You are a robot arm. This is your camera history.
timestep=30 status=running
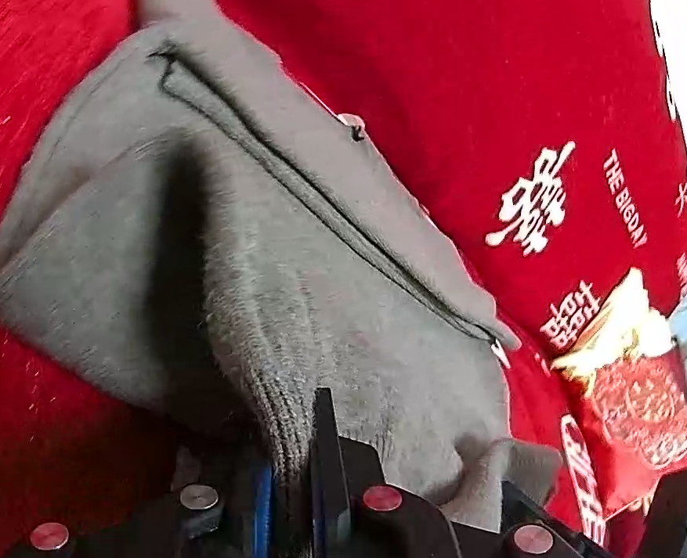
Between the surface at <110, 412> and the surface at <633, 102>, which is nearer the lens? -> surface at <110, 412>
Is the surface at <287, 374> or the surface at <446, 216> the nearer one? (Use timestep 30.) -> surface at <287, 374>
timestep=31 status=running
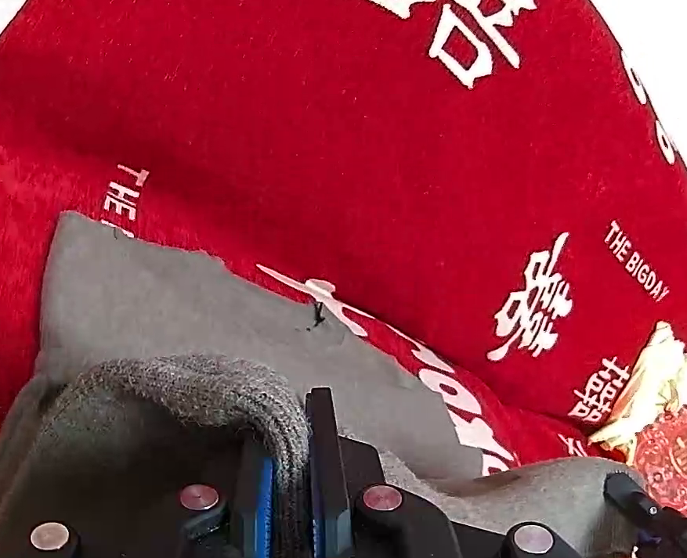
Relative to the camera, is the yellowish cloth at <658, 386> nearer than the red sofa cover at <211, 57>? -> no
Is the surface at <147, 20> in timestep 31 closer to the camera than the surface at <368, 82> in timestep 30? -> yes
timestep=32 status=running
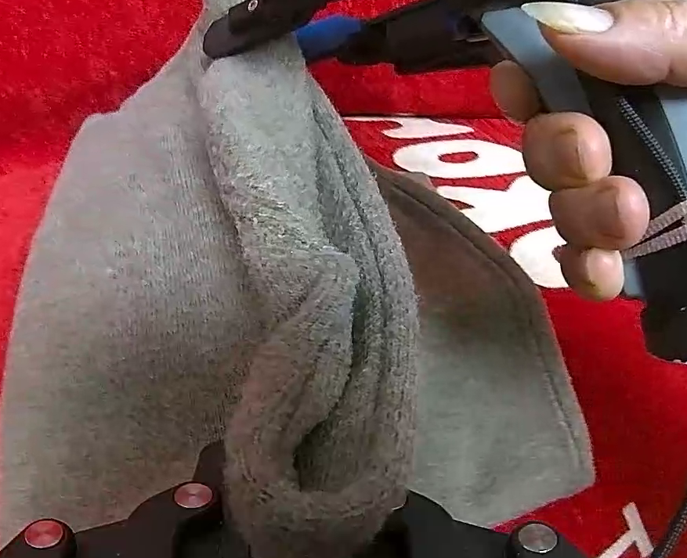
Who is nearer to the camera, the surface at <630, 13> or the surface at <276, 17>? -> surface at <630, 13>
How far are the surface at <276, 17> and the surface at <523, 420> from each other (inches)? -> 7
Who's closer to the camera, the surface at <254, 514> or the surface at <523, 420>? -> surface at <254, 514>
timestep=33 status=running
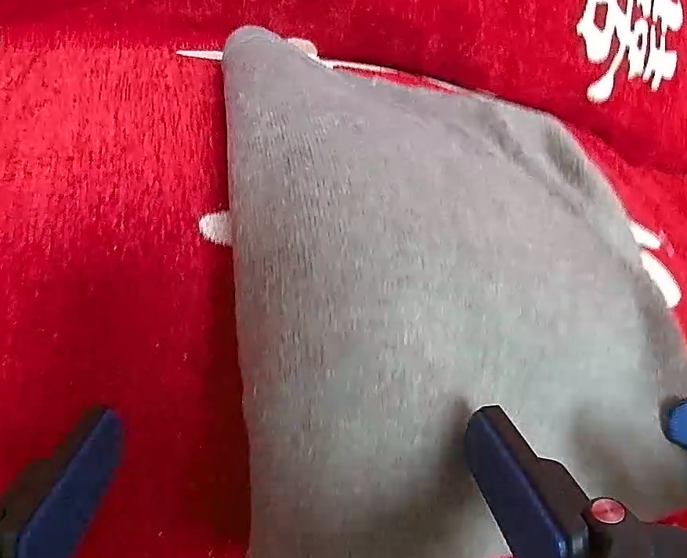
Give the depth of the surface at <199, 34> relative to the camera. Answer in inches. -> 12
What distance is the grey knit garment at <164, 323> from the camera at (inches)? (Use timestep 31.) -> 13
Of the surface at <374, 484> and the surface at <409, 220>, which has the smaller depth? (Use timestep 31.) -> surface at <374, 484>
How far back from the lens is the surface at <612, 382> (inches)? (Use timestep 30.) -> 39
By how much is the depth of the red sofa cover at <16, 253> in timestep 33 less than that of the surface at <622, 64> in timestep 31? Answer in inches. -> 17
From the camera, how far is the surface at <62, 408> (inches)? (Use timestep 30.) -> 5
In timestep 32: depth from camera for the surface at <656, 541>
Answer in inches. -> 7
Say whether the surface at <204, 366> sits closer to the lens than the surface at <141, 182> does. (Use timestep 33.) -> yes
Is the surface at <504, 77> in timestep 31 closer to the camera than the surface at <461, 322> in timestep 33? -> no
